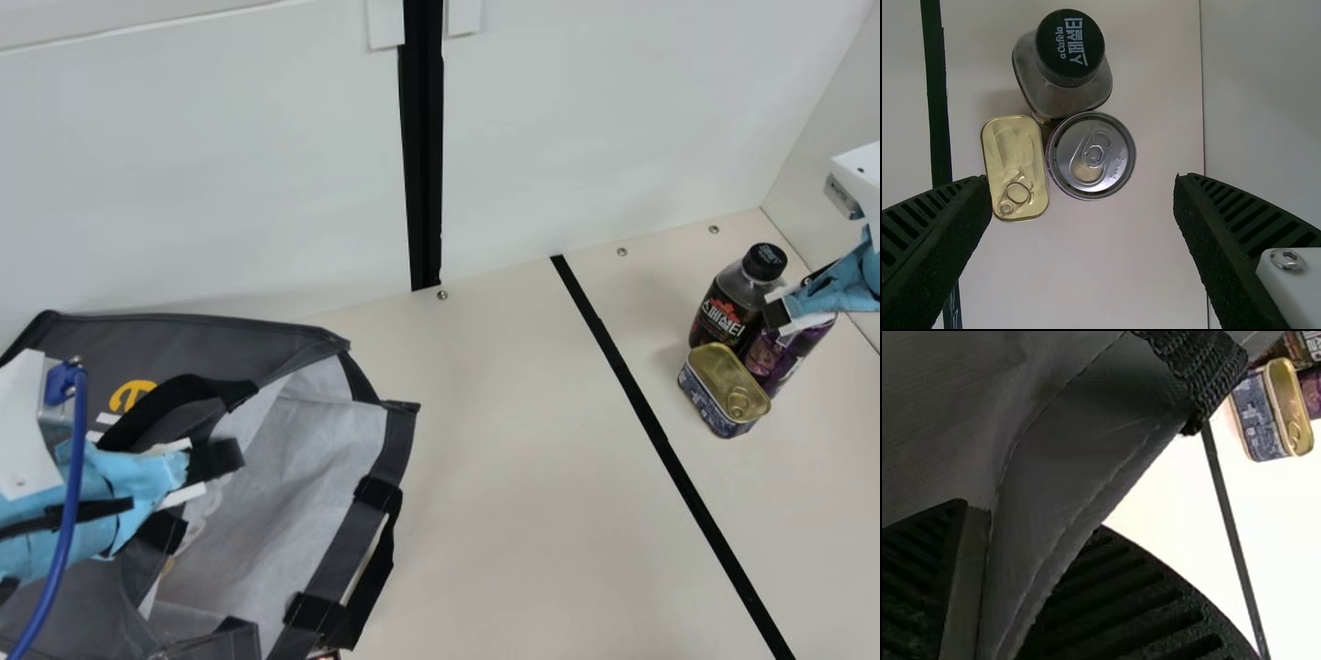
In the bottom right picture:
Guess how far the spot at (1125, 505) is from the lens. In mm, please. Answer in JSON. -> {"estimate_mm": 463}
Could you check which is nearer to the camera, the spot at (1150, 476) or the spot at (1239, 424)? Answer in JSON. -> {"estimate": "spot at (1150, 476)"}
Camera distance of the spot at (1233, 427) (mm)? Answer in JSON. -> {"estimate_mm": 586}
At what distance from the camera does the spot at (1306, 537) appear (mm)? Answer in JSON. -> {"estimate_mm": 657}
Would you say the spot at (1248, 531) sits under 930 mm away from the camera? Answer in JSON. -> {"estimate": true}
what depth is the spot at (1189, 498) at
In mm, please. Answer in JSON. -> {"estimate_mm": 522}
